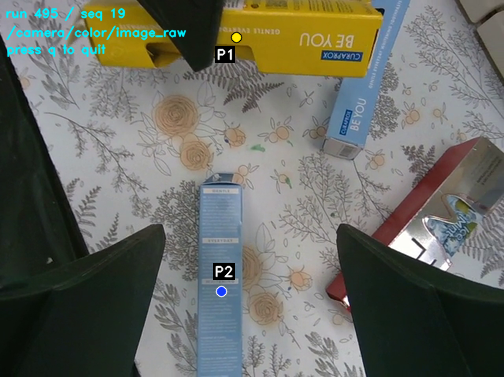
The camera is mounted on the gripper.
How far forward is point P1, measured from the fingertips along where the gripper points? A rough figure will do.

about 4 in

